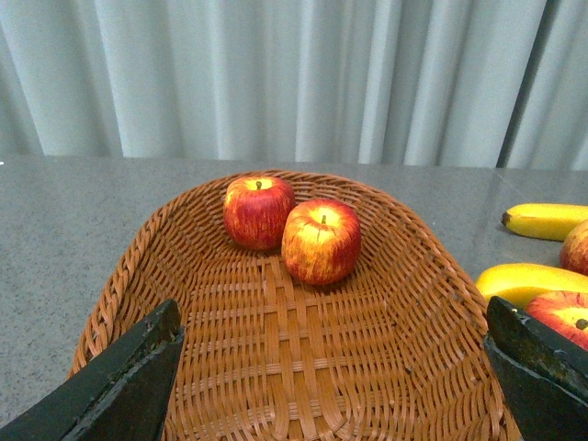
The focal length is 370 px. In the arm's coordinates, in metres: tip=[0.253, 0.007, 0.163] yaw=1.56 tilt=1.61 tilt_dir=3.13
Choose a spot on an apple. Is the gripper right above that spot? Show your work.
Apple: pixel (562, 313)
Going straight down, the gripper lands: below the picture
Offset right in the picture ≈ 0.187 m
Offset up in the picture ≈ 0.120 m
Picture right, in the arm's axes = (cos(yaw), sin(yaw)) = (cos(1.56), sin(1.56)) = (0.011, 1.000)
Picture up, in the arm's axes = (-sin(yaw), cos(yaw)) = (-1.000, 0.011)
Move = offset right × picture right + offset up × picture up = 0.187 × (0.011, 1.000) + 0.120 × (-1.000, 0.011) = (-0.118, 0.188) m
Target = tip + move = (0.253, 0.007) + (-0.118, 0.188) = (0.135, 0.195) m
Length of the move = √((-0.118)² + 0.188²) = 0.222 m
Lined up (within 0.02 m)? 0.222 ≥ 0.02, so no
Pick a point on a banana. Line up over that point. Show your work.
Banana: pixel (548, 220)
Going straight down, the gripper lands: below the picture
Offset right in the picture ≈ 0.284 m
Offset up in the picture ≈ 0.287 m
Picture right, in the arm's axes = (cos(yaw), sin(yaw)) = (cos(1.56), sin(1.56)) = (0.011, 1.000)
Picture up, in the arm's axes = (-sin(yaw), cos(yaw)) = (-1.000, 0.011)
Move = offset right × picture right + offset up × picture up = 0.284 × (0.011, 1.000) + 0.287 × (-1.000, 0.011) = (-0.284, 0.287) m
Target = tip + move = (0.253, 0.007) + (-0.284, 0.287) = (-0.031, 0.294) m
Length of the move = √((-0.284)² + 0.287²) = 0.404 m
Lined up before moving (within 0.02 m)? 0.404 ≥ 0.02, so no
